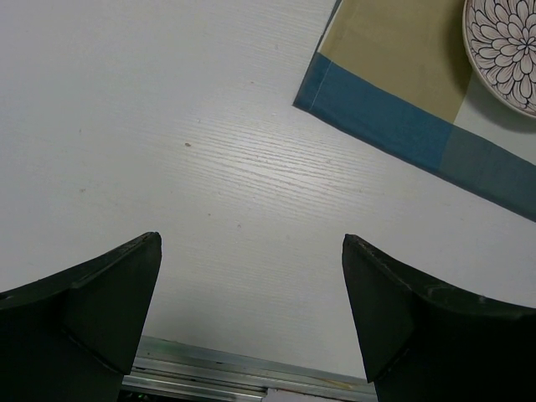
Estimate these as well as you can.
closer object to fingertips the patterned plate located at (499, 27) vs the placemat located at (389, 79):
the placemat
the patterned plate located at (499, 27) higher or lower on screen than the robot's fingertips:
higher
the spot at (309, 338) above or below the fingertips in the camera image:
below
